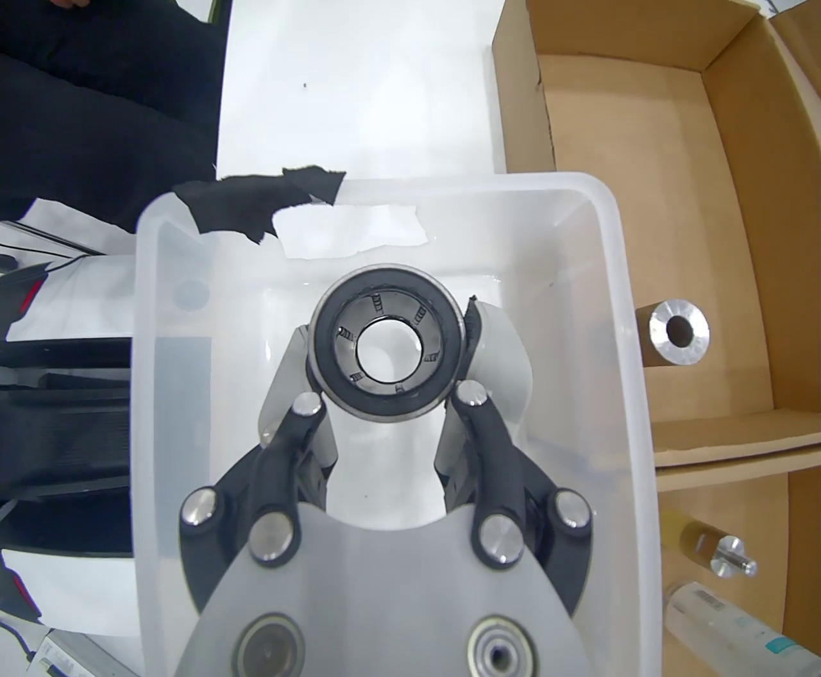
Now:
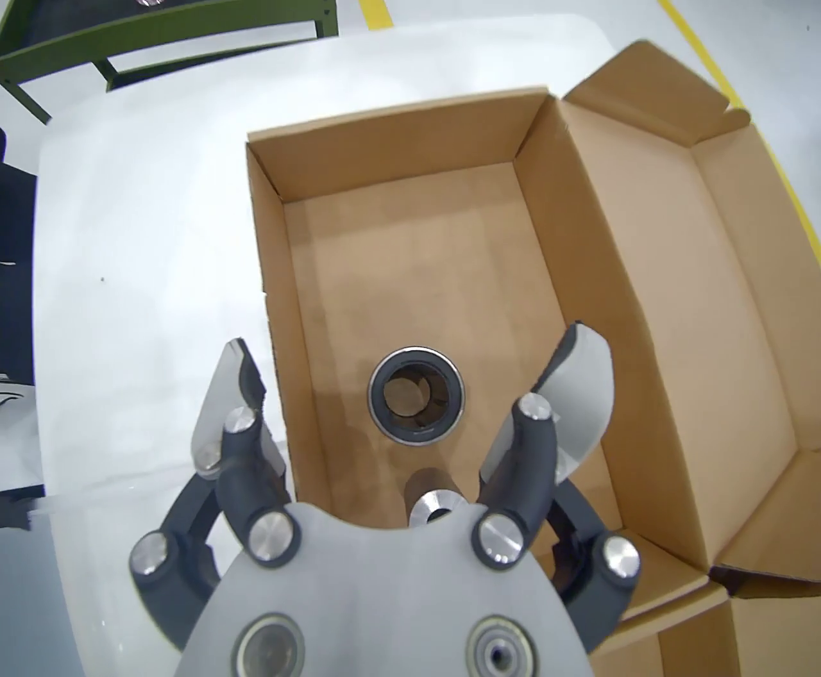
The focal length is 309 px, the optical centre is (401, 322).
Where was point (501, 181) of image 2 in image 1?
[692, 85]
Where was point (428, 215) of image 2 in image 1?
[632, 95]
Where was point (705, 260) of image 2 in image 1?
out of view
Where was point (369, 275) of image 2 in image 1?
[578, 132]
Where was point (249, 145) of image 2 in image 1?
out of view
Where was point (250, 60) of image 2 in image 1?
out of view
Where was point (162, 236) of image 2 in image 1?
[378, 60]
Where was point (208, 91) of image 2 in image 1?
out of view
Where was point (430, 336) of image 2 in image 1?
[630, 196]
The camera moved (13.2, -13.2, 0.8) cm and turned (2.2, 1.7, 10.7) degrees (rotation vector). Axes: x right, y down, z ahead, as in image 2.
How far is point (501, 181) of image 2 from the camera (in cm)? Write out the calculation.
Match in image 1: (692, 85)
Lens distortion: too large to triangulate
Estimated depth: about 26.1 cm
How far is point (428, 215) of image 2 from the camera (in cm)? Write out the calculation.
Match in image 1: (632, 95)
Lens distortion: too large to triangulate
Estimated depth: about 25.3 cm
